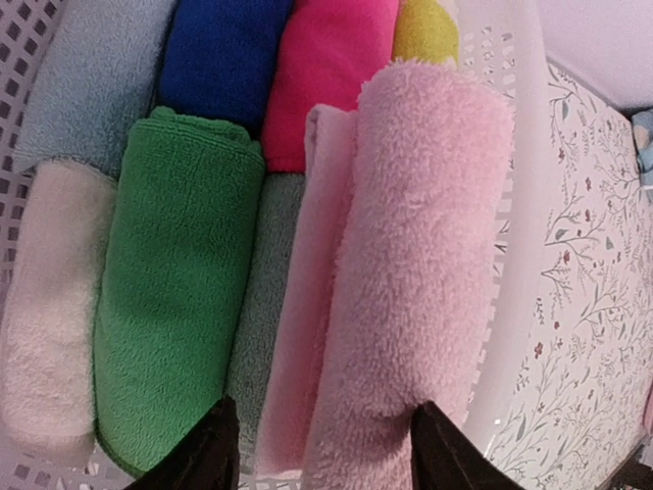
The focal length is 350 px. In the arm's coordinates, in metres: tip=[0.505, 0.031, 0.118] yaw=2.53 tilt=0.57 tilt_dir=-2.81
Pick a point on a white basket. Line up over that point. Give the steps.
White basket: pixel (502, 50)
Spot straight below the gripper: (324, 416)
Error right in the picture ≈ 0.119 m
Error up in the picture ≈ 0.160 m
Picture right, in the arm's axes = (cos(yaw), sin(yaw)) = (cos(2.53), sin(2.53)) = (-0.819, 0.574)
Picture up, in the arm's axes = (-sin(yaw), cos(yaw)) = (-0.574, -0.819)
Move = error right × picture right + error up × picture up = 0.119 × (-0.819, 0.574) + 0.160 × (-0.574, -0.819) = (-0.189, -0.063) m
Target = tip + move = (0.505, 0.031) + (-0.189, -0.063) = (0.316, -0.032) m
Distance to move = √((-0.189)² + (-0.063)²) = 0.199 m
Lined up before the move (within 0.02 m)? 0.199 ≥ 0.02, so no
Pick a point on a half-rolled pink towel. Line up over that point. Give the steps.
Half-rolled pink towel: pixel (434, 137)
Spot straight below the gripper: (324, 416)
Error right in the picture ≈ 0.026 m
Error up in the picture ≈ 0.079 m
Picture right, in the arm's axes = (cos(yaw), sin(yaw)) = (cos(2.53), sin(2.53)) = (-0.819, 0.574)
Picture up, in the arm's axes = (-sin(yaw), cos(yaw)) = (-0.574, -0.819)
Move = error right × picture right + error up × picture up = 0.026 × (-0.819, 0.574) + 0.079 × (-0.574, -0.819) = (-0.067, -0.050) m
Target = tip + move = (0.505, 0.031) + (-0.067, -0.050) = (0.438, -0.019) m
Distance to move = √((-0.067)² + (-0.050)²) = 0.084 m
Lined up before the move (within 0.02 m)? 0.084 ≥ 0.02, so no
